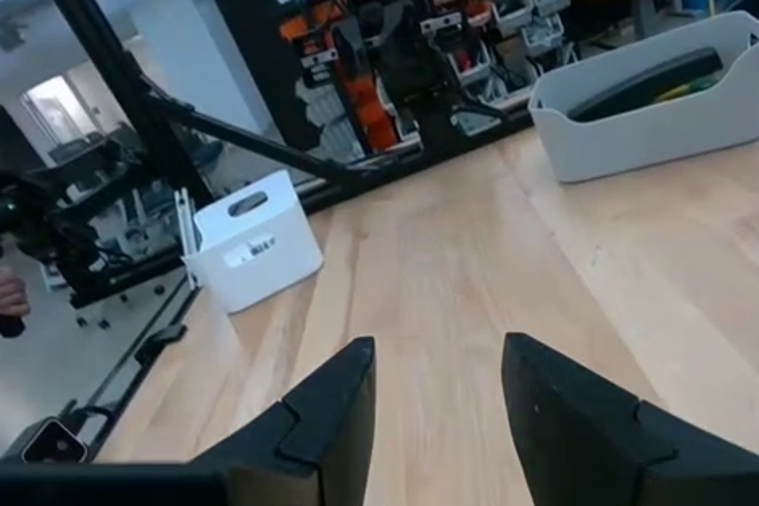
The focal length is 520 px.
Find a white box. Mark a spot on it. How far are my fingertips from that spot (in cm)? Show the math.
Where the fingertips would meet: pixel (438, 353), depth ≈ 10.9 cm
White box: pixel (258, 255), depth ≈ 54.7 cm
Forward = object depth - fingertip depth = 54.7 - 10.9 = 43.8 cm
Right of the fingertips ≈ -14.6 cm
Down from the fingertips ≈ -2.9 cm
Total distance = sqrt(forward^2 + right^2 + down^2) = sqrt(43.8^2 + (-14.6)^2 + (-2.9)^2) = 46.3 cm
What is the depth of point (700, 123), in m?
0.436
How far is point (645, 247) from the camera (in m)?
0.377
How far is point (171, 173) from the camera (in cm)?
73.4
